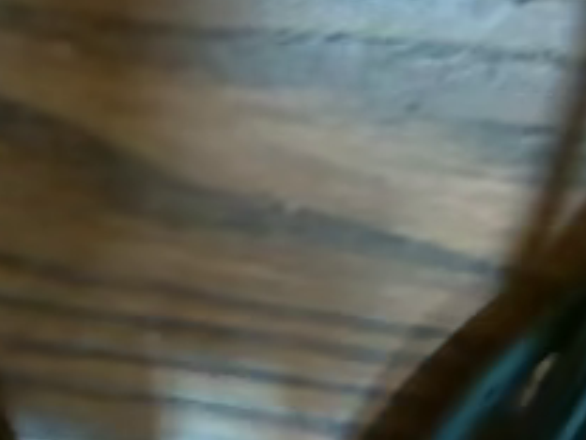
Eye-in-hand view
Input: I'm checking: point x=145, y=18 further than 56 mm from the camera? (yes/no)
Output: Yes
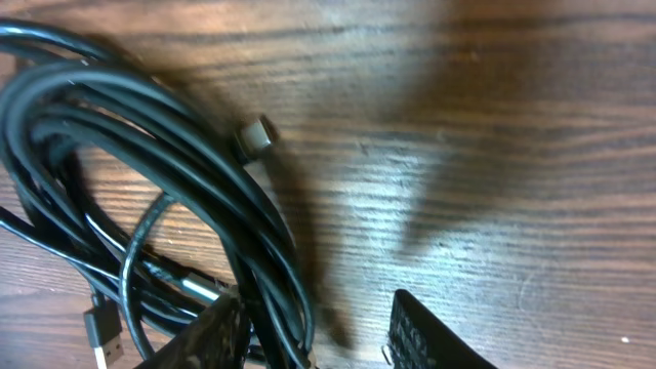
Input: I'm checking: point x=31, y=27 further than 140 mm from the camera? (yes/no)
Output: No
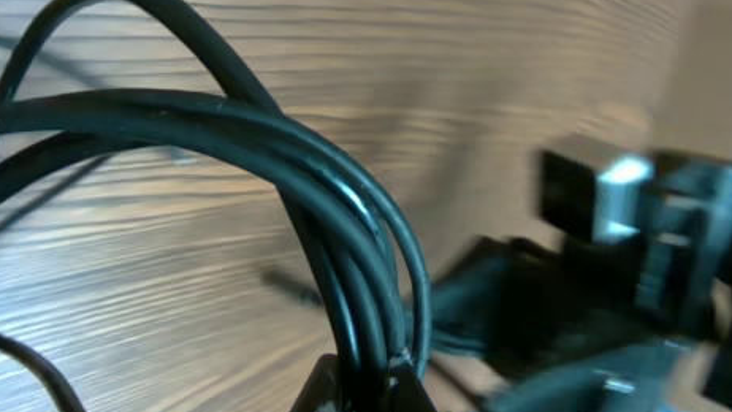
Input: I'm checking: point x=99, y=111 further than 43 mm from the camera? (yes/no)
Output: Yes
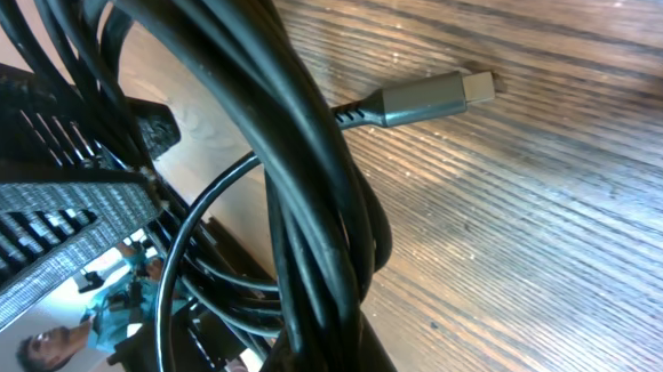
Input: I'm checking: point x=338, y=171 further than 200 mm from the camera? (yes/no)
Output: No
